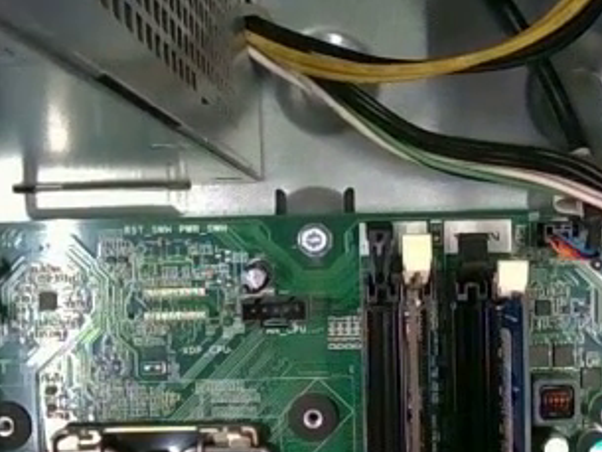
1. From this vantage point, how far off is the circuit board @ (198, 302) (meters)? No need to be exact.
~0.19 m
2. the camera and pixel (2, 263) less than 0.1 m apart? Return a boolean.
False
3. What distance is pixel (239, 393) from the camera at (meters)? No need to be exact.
~0.19 m
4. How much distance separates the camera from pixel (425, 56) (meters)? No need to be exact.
~0.20 m
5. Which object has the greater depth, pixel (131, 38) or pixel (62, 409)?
Pixel (62, 409)
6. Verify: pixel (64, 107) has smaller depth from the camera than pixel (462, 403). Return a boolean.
True
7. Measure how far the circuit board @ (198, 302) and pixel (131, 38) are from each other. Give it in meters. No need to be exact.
~0.11 m
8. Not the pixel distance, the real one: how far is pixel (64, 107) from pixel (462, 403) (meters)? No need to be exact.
~0.11 m
